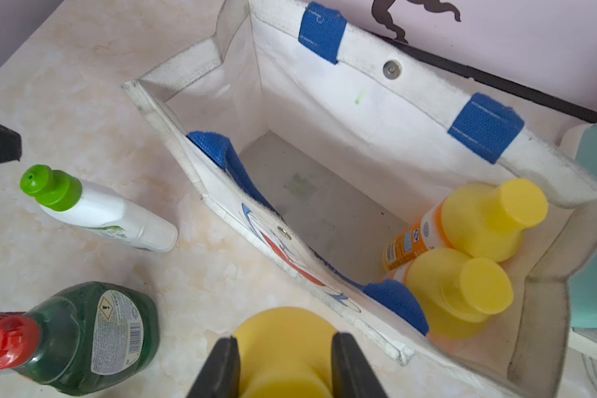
Prompt: Before I do anything, I need to know how wide the white bottle is.
A. 0.019 m
B. 0.042 m
C. 0.028 m
D. 0.061 m
Response: B.

Prompt: What's the camera depth reading for the white bottle?
A. 0.563 m
B. 0.283 m
C. 0.143 m
D. 0.072 m
Response: B.

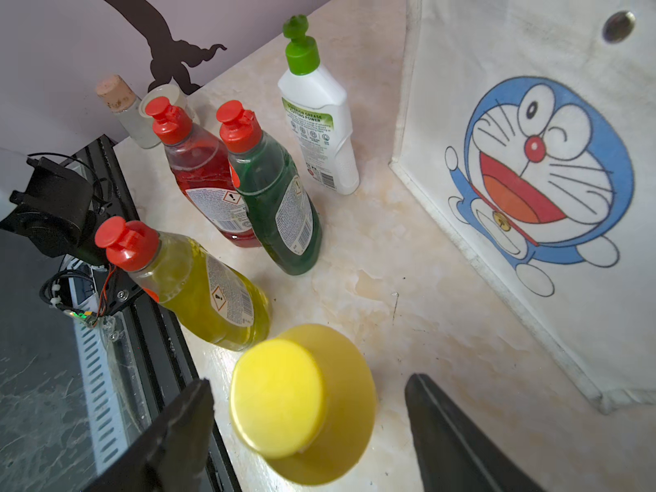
Prompt: Before I do anything, I need to know how wide the smooth yellow cap is.
A. 0.042 m
B. 0.027 m
C. 0.065 m
D. 0.102 m
Response: B.

Prompt: What's the camera depth reading for the white shopping bag?
A. 0.172 m
B. 0.344 m
Response: A.

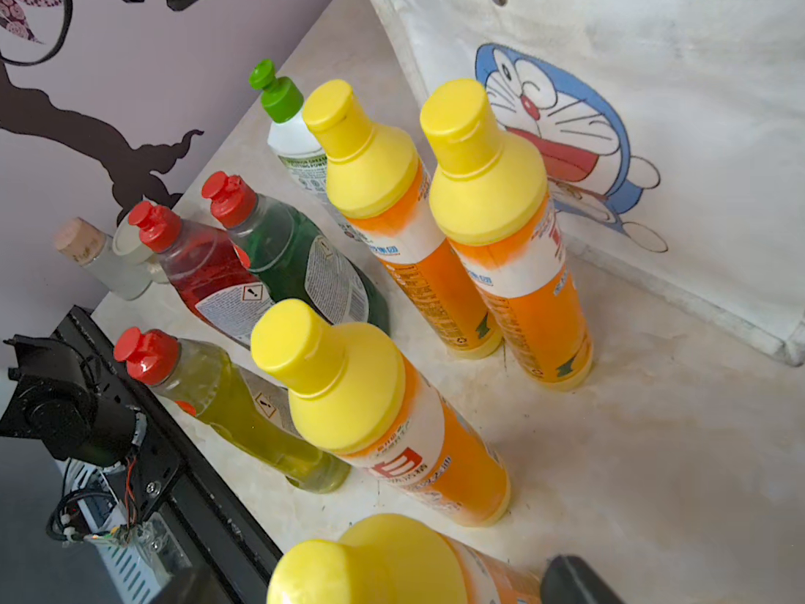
Prompt: What's the camera depth reading for the white bottle @ column 293, row 142?
A. 0.410 m
B. 0.796 m
Response: A.

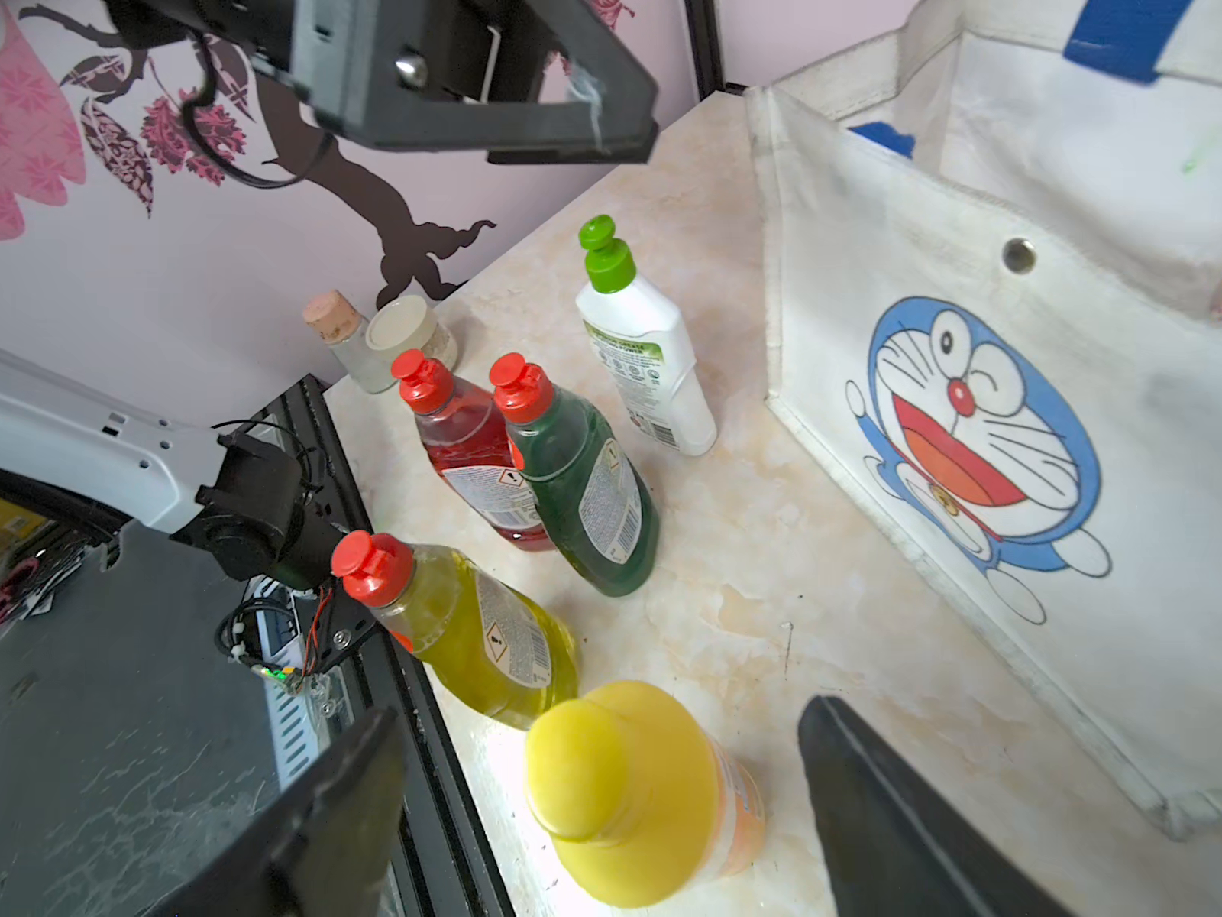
Prompt: What's the camera depth reading for the white bottle @ column 635, row 319?
A. 0.174 m
B. 0.337 m
C. 1.272 m
D. 0.655 m
Response: B.

